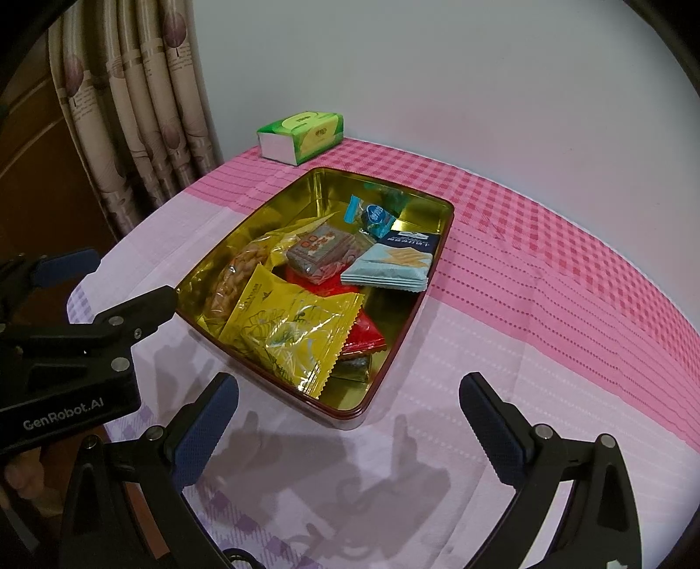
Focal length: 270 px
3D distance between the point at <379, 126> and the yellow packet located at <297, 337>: 457 mm
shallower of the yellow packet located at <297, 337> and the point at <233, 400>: the point at <233, 400>
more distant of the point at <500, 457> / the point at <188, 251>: the point at <188, 251>
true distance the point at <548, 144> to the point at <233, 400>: 501 mm
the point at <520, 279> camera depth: 259 mm
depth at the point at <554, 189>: 332 mm
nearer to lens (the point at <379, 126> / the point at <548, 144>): the point at <548, 144>
